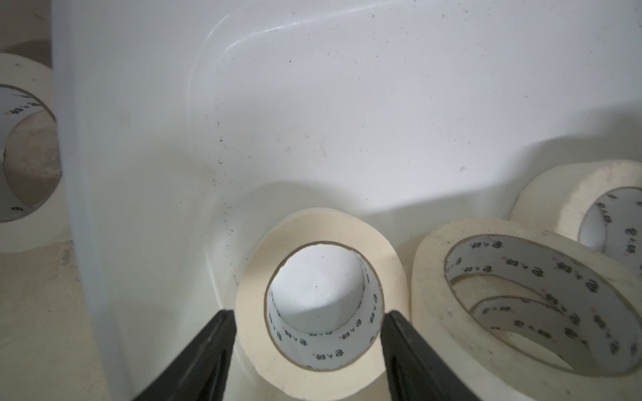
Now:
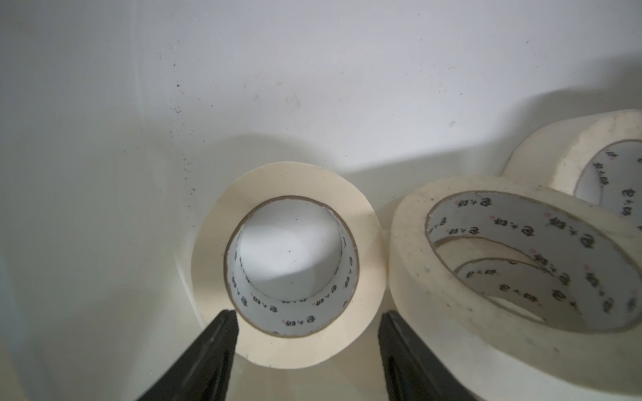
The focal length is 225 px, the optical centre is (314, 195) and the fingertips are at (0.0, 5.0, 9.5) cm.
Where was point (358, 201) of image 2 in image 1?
[382, 245]
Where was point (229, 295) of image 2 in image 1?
[269, 332]
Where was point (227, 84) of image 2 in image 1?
[263, 138]
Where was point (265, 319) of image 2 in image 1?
[297, 352]
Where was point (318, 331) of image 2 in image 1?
[348, 365]
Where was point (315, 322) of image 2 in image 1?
[344, 357]
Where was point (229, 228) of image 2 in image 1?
[268, 271]
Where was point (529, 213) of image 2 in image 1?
[537, 256]
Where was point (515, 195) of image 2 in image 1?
[524, 240]
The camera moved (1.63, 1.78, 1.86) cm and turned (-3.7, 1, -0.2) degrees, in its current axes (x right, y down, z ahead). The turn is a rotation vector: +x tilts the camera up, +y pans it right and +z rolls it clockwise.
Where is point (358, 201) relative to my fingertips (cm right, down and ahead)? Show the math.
In image 1: (382, 245)
Lens distortion: small, but non-square pixels can throw off triangulation
Estimated depth: about 13.0 cm
Right of the camera = (x - centre x) * depth / focal length = (358 - 314) * 13.0 / 225 = 2.5 cm
Down from the camera = (y - centre y) * depth / focal length = (201 - 195) * 13.0 / 225 = 0.3 cm
Offset = (right, down, depth) - fingertips = (2.5, 0.3, 13.0) - (0.0, 5.0, 9.5) = (2.5, -4.7, 3.5) cm
Between the fingers? no
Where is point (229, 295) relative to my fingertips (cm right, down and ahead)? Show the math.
In image 1: (269, 332)
Lens distortion: small
With the camera's turn undone = (269, 332) rotated by (3.7, -1, 0.2) degrees = (266, 313)
Parallax in x = 266 - 229 = 37 px
Pixels from centre = 266 - 314 = -48 px
Depth = (focal length * move right - pixels from centre * move ahead) / parallax = (225 * 1.63 - (-48) * 1.86) / 37 = (366.75 - (-89.28)) / 37 = 456.03 / 37 = 12.3 cm
Right of the camera: about -4.6 cm
Down from the camera: about 5.1 cm
Offset = (right, down, depth) - fingertips = (-4.6, 5.1, 12.3) - (0.0, 5.0, 9.5) = (-4.6, 0.1, 2.8) cm
Between the fingers? no
